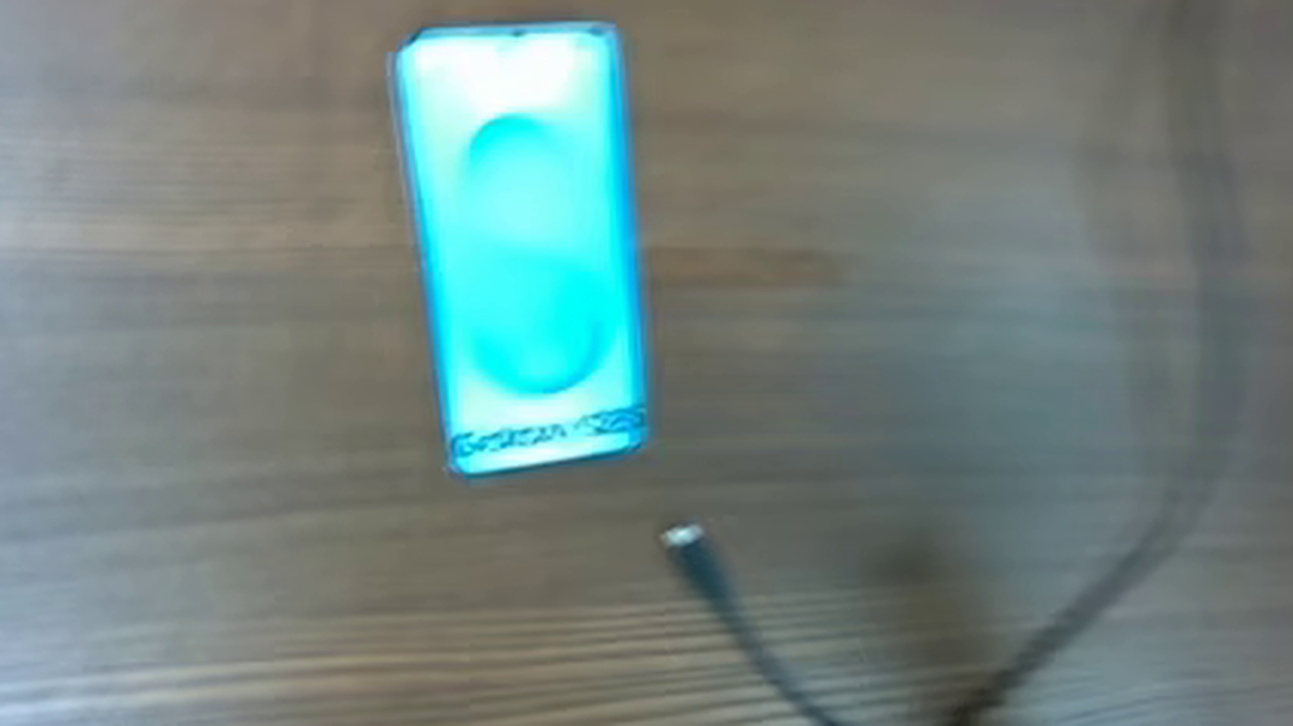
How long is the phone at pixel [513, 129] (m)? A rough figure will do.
0.14 metres or so.

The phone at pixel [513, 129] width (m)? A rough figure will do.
Looks like 0.07 metres.

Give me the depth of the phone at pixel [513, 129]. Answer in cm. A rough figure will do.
It's about 32 centimetres away.

